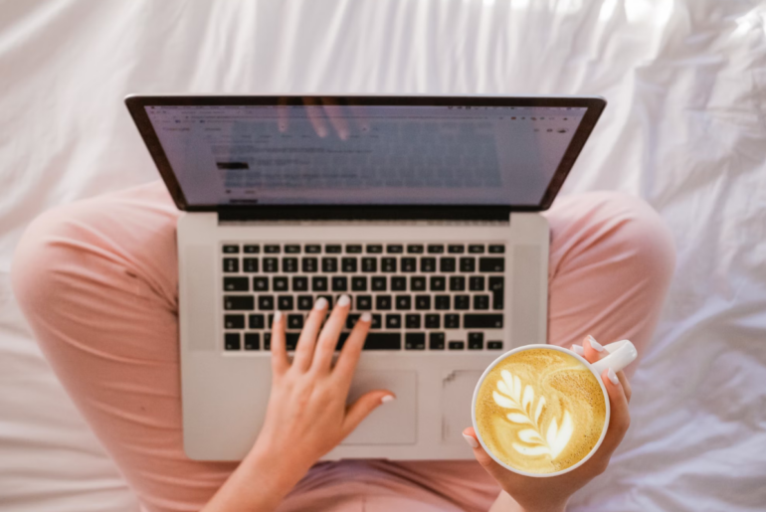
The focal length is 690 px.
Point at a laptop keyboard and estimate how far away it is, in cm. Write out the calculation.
Pixel: (372, 286)
Endpoints: (223, 288), (503, 294)
Size in the image = sqrt((503 - 223)^2 + (294 - 288)^2) = 280 px
True size: about 25.8 cm
Depth = focal length * true size / size in the image = 690 * 25.8 / 280 = 63.6 cm
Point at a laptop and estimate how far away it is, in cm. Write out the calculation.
Pixel: (364, 243)
Endpoints: (181, 282), (555, 195)
Size in the image = sqrt((555 - 181)^2 + (282 - 195)^2) = 384 px
True size: about 35.2 cm
Depth = focal length * true size / size in the image = 690 * 35.2 / 384 = 63.3 cm
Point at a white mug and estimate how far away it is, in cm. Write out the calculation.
Pixel: (598, 368)
Endpoints: (482, 445), (634, 350)
Size in the image = sqrt((634 - 482)^2 + (445 - 350)^2) = 179 px
True size: about 12.5 cm
Depth = focal length * true size / size in the image = 690 * 12.5 / 179 = 48.2 cm
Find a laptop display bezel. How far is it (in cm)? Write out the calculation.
Pixel: (368, 210)
Endpoints: (153, 158), (579, 154)
Size in the image = sqrt((579 - 153)^2 + (158 - 154)^2) = 426 px
True size: about 39.1 cm
Depth = focal length * true size / size in the image = 690 * 39.1 / 426 = 63.3 cm
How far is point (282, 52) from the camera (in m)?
0.733
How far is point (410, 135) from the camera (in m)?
0.568
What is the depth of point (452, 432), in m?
0.657
